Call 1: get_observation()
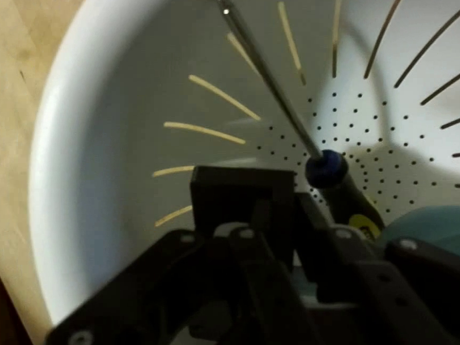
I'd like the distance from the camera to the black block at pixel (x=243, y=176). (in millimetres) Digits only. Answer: 173
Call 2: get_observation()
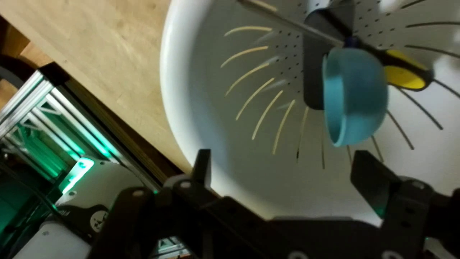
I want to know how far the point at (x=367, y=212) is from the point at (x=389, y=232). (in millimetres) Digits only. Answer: 179
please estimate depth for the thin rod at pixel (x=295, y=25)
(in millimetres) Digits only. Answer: 218
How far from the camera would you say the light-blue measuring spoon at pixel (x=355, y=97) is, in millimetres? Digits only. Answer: 159
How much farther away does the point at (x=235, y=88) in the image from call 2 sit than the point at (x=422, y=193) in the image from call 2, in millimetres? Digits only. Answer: 159
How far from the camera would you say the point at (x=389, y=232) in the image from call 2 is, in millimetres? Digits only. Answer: 79
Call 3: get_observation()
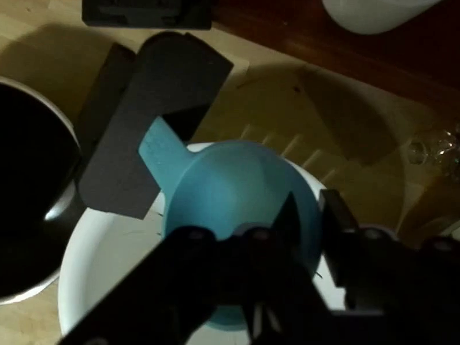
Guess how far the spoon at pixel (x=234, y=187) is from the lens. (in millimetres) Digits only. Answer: 153
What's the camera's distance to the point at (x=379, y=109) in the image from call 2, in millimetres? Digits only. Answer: 163
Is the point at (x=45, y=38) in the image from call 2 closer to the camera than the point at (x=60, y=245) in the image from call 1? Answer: no
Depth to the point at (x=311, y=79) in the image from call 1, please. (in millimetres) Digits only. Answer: 247
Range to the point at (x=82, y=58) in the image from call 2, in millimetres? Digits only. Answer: 380
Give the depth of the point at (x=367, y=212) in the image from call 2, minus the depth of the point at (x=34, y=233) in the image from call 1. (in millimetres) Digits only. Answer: 78
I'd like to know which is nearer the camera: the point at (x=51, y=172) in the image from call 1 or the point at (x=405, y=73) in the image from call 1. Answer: point at (x=51, y=172) in the image from call 1
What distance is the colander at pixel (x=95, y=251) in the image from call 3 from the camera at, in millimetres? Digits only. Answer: 378
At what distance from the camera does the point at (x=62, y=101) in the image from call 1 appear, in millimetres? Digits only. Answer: 146
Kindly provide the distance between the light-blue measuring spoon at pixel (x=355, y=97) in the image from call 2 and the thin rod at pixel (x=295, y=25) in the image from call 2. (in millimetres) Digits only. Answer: 93
